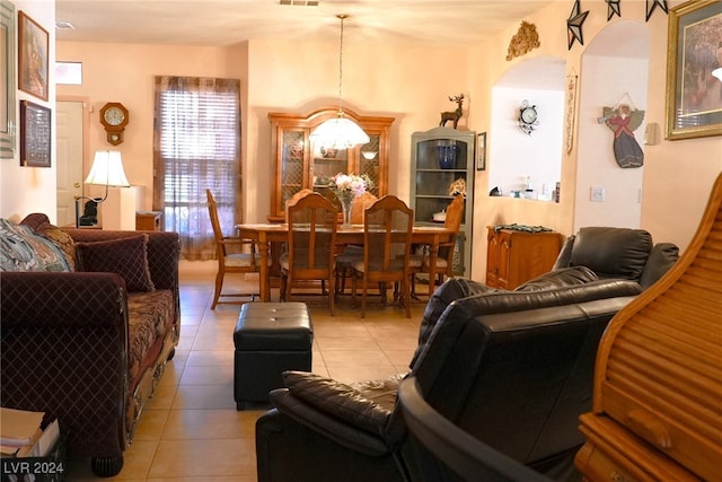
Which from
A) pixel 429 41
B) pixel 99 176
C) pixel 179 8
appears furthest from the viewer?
pixel 429 41

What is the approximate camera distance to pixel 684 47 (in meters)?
3.95

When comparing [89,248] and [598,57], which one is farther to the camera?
[598,57]

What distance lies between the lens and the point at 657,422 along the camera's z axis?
1142 millimetres

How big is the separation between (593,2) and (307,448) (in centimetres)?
436

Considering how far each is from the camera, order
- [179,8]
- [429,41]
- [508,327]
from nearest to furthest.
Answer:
[508,327], [179,8], [429,41]

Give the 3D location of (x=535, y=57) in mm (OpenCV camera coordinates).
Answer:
(1610, -1699, 6172)

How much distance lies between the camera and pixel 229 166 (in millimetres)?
8094

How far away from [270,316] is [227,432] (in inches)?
30.1

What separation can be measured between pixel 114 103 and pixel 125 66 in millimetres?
467

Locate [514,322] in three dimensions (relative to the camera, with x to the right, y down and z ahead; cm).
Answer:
(37, 19, 160)

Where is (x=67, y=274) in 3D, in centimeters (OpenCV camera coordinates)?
(-109, 13, 247)

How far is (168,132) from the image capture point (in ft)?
26.1

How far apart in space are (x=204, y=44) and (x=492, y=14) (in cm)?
345

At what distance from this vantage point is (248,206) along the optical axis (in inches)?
314

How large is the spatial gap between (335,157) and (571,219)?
10.3ft

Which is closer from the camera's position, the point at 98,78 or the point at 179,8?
the point at 179,8

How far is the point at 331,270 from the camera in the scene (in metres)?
5.74

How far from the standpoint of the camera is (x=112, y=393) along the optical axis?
2.56m

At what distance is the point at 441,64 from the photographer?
8.09m

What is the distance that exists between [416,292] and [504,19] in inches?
113

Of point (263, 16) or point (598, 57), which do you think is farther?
point (263, 16)

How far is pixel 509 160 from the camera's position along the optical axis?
23.8 ft
